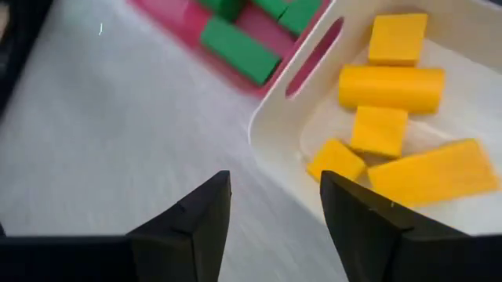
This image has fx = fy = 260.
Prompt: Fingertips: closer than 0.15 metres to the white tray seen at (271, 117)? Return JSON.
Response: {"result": true}

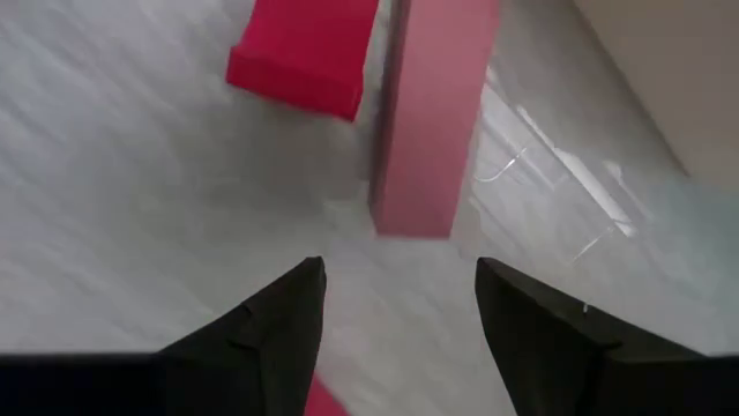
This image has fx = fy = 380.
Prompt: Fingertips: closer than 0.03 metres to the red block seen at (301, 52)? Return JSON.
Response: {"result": false}

